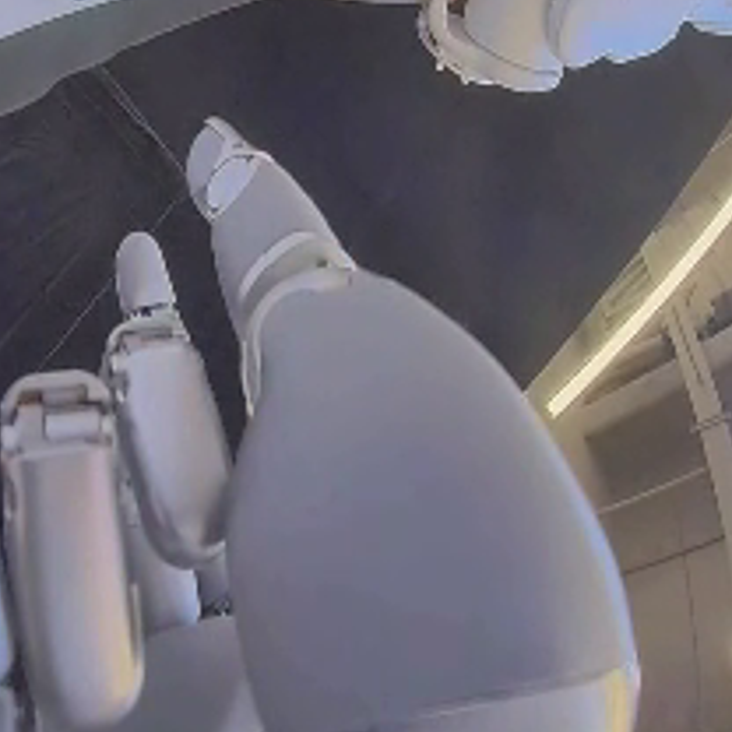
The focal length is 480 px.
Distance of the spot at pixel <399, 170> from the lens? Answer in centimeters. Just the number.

110.6

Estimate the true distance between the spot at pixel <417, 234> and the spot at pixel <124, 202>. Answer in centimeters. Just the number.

69.2

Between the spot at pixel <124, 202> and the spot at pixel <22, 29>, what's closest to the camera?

spot at pixel <22, 29>

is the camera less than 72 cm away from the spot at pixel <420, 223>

no

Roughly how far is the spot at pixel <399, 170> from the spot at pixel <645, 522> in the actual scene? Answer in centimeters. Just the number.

240.5

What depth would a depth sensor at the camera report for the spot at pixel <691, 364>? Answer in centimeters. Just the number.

244.0

